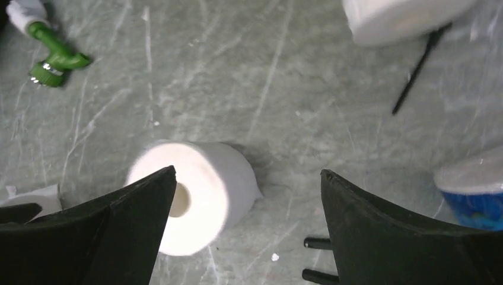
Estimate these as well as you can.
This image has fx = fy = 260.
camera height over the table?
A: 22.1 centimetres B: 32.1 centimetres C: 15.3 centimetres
B

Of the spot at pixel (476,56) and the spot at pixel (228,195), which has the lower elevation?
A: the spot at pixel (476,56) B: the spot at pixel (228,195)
A

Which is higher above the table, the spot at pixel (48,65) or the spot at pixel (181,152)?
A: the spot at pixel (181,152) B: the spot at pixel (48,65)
A

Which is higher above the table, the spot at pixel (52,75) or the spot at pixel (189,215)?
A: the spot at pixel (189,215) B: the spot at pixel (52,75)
A

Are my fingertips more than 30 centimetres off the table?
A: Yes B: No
B

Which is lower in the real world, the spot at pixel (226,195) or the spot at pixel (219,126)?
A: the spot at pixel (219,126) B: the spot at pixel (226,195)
A

